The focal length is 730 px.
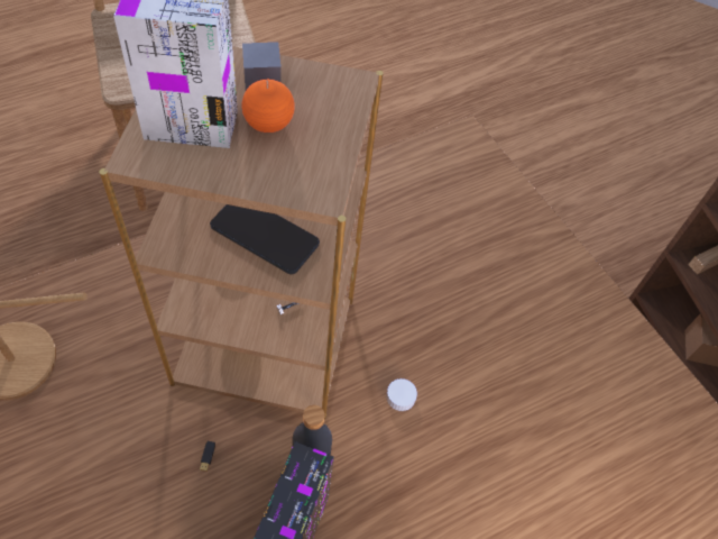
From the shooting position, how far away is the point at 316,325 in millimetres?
1132

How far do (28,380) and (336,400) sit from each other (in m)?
0.531

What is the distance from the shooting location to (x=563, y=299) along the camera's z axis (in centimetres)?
143.0

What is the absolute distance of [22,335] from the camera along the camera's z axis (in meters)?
1.283

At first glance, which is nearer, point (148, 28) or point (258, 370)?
point (148, 28)

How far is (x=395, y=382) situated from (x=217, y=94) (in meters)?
0.676

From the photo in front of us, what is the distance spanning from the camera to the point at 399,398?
4.155 ft

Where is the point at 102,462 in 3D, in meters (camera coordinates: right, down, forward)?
(-0.421, 0.316, 1.185)

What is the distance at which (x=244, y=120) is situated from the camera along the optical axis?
0.860 m

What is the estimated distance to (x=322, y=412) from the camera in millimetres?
1018

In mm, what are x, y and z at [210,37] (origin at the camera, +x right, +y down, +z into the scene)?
(-144, -225, 705)

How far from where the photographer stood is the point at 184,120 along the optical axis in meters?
0.802

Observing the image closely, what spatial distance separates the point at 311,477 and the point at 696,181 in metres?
2.027

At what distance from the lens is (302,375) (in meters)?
1.282

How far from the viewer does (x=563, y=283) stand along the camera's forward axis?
1.451m

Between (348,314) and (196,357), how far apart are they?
290 mm

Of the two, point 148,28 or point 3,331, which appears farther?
point 3,331

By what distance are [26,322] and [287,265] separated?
0.617m

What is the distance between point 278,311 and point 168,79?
1.543ft

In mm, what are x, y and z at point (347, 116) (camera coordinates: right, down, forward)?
(-14, -183, 876)
